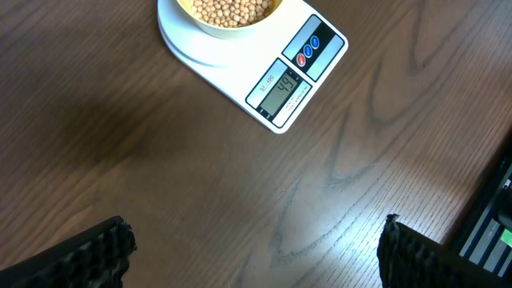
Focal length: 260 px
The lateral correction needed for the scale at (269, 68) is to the right.
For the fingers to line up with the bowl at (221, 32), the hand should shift 1.5 inches left.
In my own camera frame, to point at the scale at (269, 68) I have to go up.
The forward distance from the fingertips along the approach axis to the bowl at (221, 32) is 8.4 inches.
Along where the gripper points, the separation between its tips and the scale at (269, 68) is 9.7 inches.
